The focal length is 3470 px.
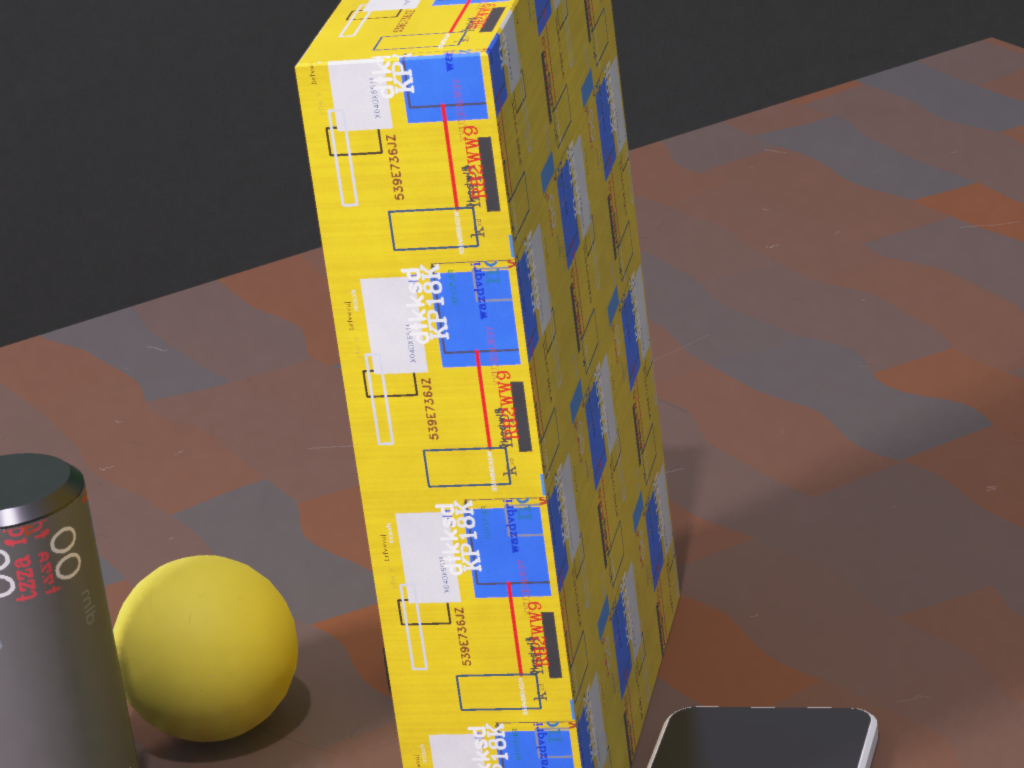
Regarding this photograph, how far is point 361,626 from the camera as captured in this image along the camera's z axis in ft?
4.34

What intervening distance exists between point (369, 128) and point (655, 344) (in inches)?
20.40

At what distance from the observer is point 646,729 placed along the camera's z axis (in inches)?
48.11

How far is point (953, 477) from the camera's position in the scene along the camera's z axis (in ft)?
4.52

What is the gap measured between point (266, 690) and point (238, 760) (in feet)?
0.10

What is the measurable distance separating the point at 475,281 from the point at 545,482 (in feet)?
0.23

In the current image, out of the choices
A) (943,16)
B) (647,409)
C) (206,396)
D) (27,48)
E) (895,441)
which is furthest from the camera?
(27,48)

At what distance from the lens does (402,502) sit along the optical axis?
1.08 m

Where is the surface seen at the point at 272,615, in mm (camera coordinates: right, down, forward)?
(-85, 82, 1230)

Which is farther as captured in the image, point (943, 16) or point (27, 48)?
point (27, 48)

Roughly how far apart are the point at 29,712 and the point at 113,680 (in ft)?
0.11

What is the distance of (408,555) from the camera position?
42.98 inches

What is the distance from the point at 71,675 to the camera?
1.16 m

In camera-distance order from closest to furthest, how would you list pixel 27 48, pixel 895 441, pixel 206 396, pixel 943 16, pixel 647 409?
pixel 647 409 < pixel 895 441 < pixel 206 396 < pixel 943 16 < pixel 27 48

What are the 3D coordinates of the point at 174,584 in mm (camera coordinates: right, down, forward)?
(-119, 71, 1226)

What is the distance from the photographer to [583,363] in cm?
114.2

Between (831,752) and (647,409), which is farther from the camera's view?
(647,409)

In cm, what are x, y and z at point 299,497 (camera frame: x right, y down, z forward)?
(-8.8, 4.7, 143.6)

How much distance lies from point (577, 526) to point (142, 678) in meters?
0.19

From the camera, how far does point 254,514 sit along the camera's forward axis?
4.678 feet

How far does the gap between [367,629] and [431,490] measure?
0.25 m

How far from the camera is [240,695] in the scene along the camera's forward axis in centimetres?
122.1
